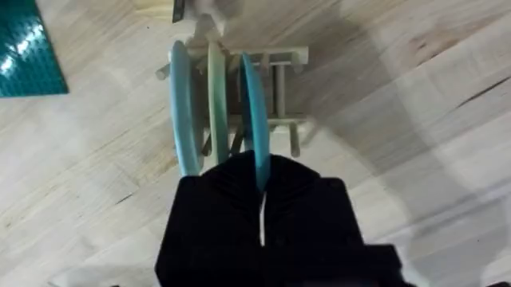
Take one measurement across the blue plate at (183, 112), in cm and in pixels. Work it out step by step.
True size ≈ 1.4 cm
Edge pixels: (171, 109), (191, 107)
Size in pixels = √((191 - 171)² + (109 - 107)²) = 20 px
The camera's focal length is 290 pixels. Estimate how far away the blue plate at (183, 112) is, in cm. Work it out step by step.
Depth = focal length · true size / size in pixels = 290 · 1.4 / 20 = 20.3 cm
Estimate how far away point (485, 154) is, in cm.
30.7
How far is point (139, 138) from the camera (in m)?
0.319
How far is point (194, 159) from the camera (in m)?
0.205
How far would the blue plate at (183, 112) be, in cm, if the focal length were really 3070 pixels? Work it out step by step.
Depth = focal length · true size / size in pixels = 3070 · 1.4 / 20 = 214.9 cm
